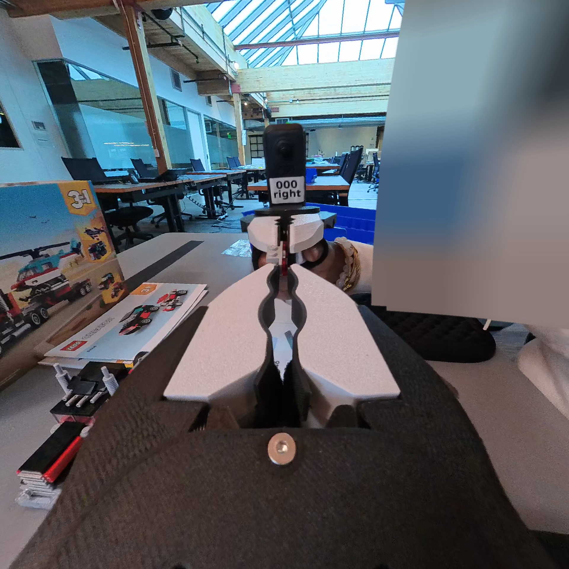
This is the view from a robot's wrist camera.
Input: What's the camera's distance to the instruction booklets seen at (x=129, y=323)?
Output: around 34.8 centimetres
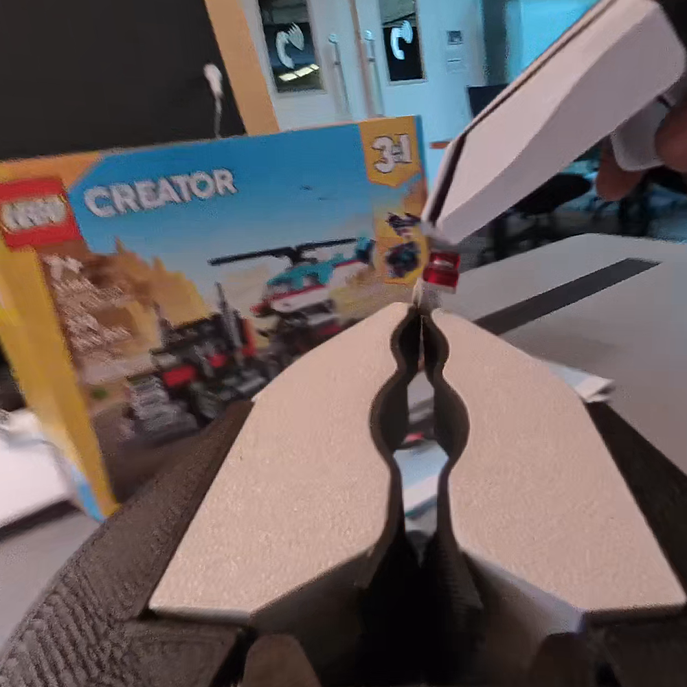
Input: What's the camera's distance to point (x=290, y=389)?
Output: around 10.1 centimetres
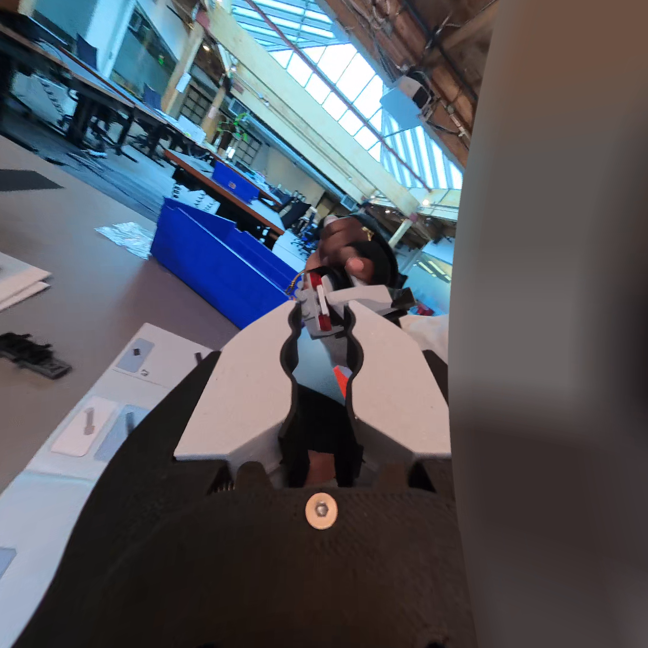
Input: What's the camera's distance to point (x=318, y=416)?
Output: around 35.4 centimetres
